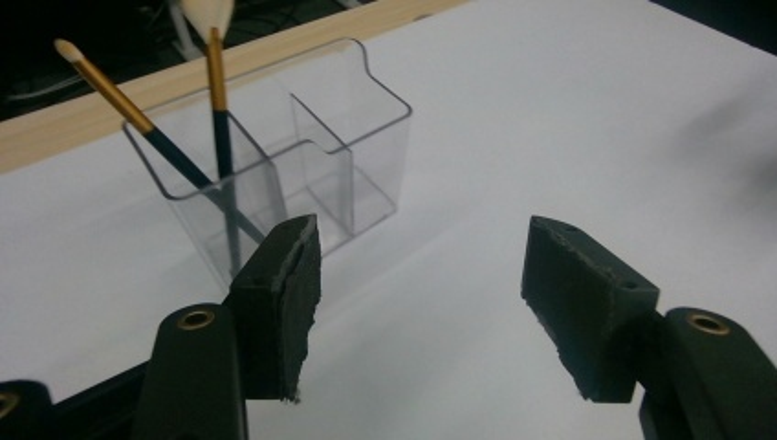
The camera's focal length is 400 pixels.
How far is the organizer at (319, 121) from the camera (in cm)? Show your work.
Real size ≈ 12.1 cm
Edge pixels: (171, 206), (408, 118)
Size in the image = √((408 - 171)² + (206 - 118)²) = 253 px
Depth = focal length × real size / size in the image = 400 × 12.1 / 253 = 19.1 cm
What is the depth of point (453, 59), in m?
0.399
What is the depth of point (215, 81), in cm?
17.8
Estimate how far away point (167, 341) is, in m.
0.061
